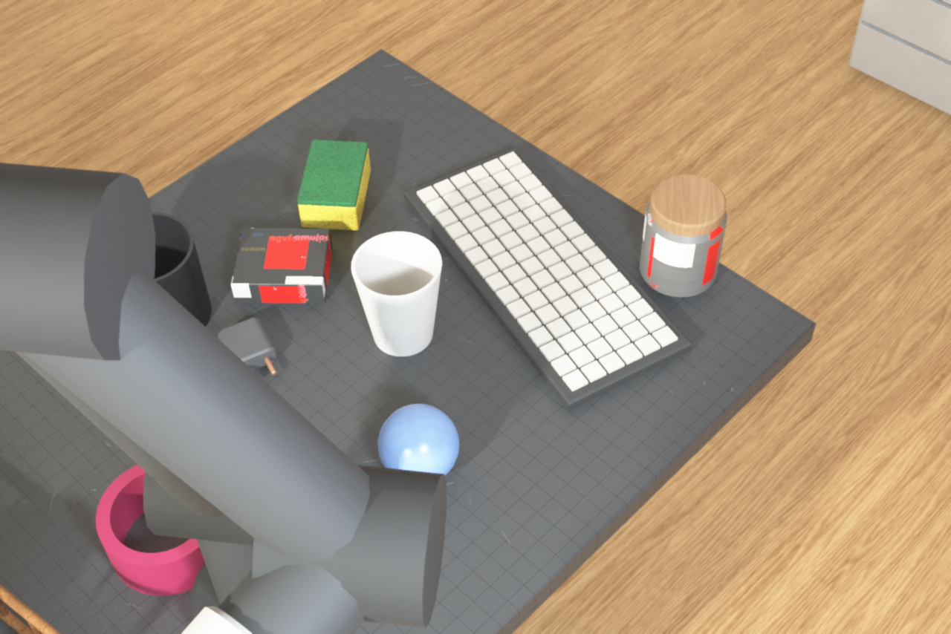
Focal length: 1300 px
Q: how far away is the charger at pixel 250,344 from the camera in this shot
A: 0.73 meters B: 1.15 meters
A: B
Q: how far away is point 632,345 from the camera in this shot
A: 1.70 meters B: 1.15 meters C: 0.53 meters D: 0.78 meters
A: B
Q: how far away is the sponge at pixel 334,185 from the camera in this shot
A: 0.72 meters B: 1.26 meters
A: B
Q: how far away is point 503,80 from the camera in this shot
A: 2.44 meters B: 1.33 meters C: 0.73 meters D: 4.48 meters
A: A
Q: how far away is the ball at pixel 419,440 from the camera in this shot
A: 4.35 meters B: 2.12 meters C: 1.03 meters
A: C
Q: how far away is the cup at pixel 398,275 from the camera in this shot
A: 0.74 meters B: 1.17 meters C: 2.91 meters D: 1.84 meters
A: B
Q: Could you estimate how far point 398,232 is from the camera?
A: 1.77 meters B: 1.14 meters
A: B
